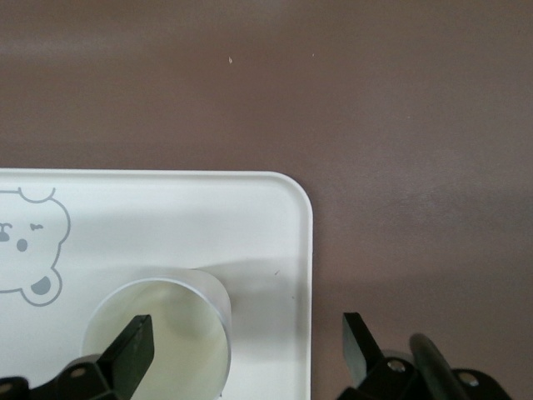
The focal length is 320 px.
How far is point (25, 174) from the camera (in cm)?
24.5
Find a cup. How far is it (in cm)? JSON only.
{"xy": [187, 306], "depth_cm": 24.2}
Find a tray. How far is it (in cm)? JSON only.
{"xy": [89, 232], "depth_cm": 24.5}
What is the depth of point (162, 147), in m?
0.249
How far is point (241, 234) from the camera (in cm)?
24.3
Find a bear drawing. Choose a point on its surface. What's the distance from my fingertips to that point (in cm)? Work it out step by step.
Where the fingertips would meet: at (247, 318), depth: about 16.4 cm
Bear drawing: at (34, 225), depth: about 24.5 cm
Ahead = object depth - fingertip depth = 24.5 - 16.4 = 8.1 cm
Right of the fingertips: about -16.9 cm
Down from the fingertips: about -4.1 cm
Straight-line distance = sqrt(ahead^2 + right^2 + down^2) = sqrt(8.1^2 + (-16.9)^2 + (-4.1)^2) = 19.2 cm
